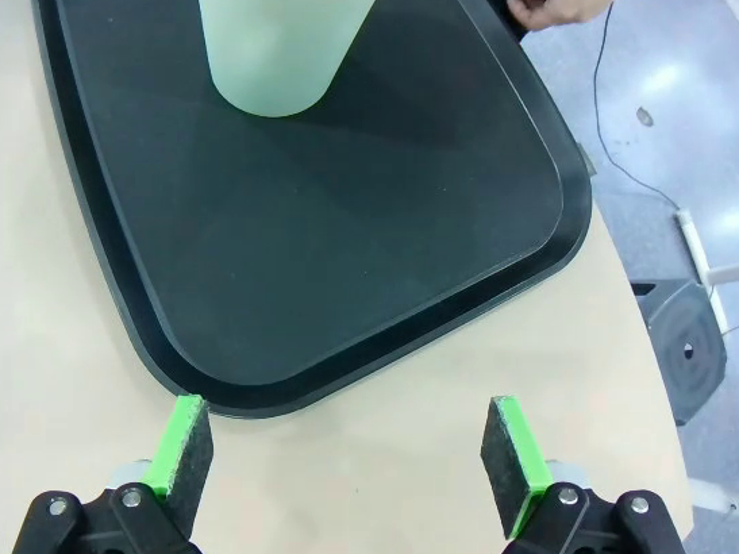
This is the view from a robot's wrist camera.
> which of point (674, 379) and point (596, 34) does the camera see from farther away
point (596, 34)
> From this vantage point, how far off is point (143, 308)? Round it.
~21 cm
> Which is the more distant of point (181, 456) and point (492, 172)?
point (492, 172)
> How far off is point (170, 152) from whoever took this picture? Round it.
~23 cm
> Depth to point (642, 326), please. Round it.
~29 cm
